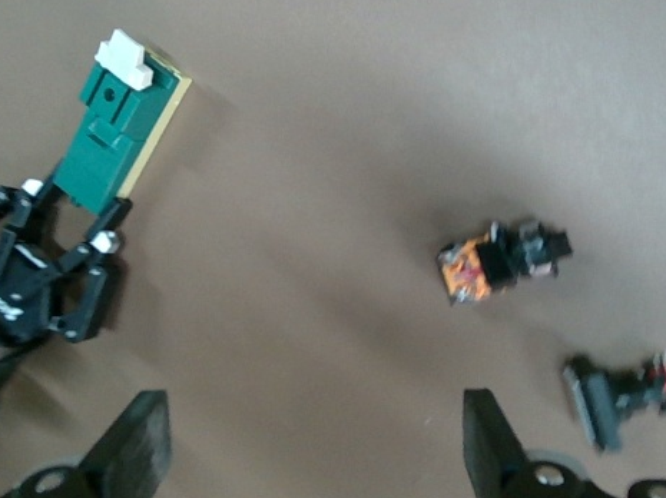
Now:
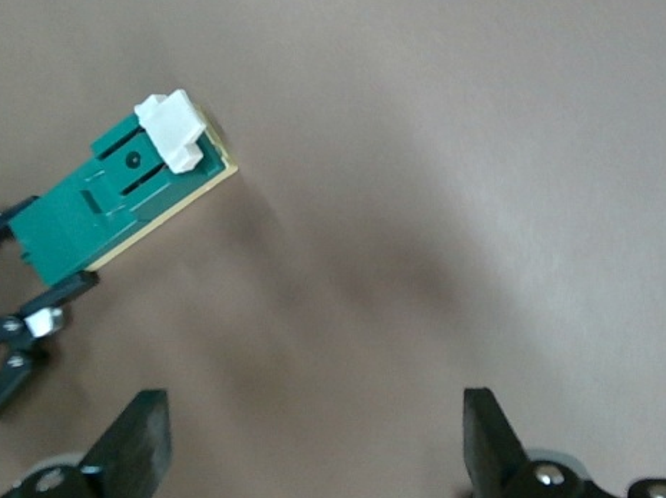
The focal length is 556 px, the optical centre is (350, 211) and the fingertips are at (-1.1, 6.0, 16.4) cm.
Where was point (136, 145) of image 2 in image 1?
[107, 83]
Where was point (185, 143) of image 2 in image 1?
[136, 65]
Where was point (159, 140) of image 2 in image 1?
[119, 71]
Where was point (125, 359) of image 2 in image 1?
[175, 256]
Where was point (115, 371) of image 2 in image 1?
[171, 265]
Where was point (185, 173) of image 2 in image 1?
[146, 89]
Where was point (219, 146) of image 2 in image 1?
[170, 66]
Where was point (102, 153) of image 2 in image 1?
[88, 100]
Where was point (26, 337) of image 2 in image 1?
[96, 254]
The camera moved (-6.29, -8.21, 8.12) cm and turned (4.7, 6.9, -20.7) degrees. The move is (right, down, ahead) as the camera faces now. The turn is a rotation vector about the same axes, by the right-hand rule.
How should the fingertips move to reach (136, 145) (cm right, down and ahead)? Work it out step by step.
In image 1: (107, 83)
Lens distortion: small
Without the rotation = (107, 83) rotated by (-4.7, -6.9, 20.7) degrees = (87, 32)
Disparity in y = 32 - 145 = -113 px
Pixels from centre = 32 - 211 = -179 px
Depth = (focal length * move down - pixels from centre * move ahead) / disparity = (556 * (-8.21) - (-179) * 8.12) / (-113) = (-4564.76 - (-1453.48)) / (-113) = -3111.28 / (-113) = 27.5 cm
Right of the camera = (x - centre x) * depth / focal length = (136 - 350) * 27.5 / 556 = -10.6 cm
Down from the camera = (y - centre y) * depth / focal length = (145 - 211) * 27.5 / 556 = -3.3 cm
Offset = (right, down, depth) - fingertips = (-10.6, -3.3, 27.5) - (-1.1, 6.0, 16.4) = (-9.5, -9.3, 11.1) cm
Would closing now pinch that exact spot? no
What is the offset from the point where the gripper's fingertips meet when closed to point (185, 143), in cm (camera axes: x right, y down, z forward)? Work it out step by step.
In image 1: (136, 65)
Lens distortion: small
Without the rotation = (136, 65) rotated by (-4.7, -6.9, 20.7) degrees = (123, 27)
Disparity in y = 27 - 143 = -116 px
Pixels from centre = 27 - 211 = -184 px
Depth = (focal length * move down - pixels from centre * move ahead) / disparity = (556 * (-8.21) - (-184) * 8.12) / (-116) = (-4564.76 - (-1494.08)) / (-116) = -3070.68 / (-116) = 26.5 cm
Right of the camera = (x - centre x) * depth / focal length = (185 - 350) * 26.5 / 556 = -7.9 cm
Down from the camera = (y - centre y) * depth / focal length = (143 - 211) * 26.5 / 556 = -3.2 cm
Offset = (right, down, depth) - fingertips = (-7.9, -3.2, 26.5) - (-1.1, 6.0, 16.4) = (-6.8, -9.2, 10.1) cm
Would closing now pinch that exact spot? no
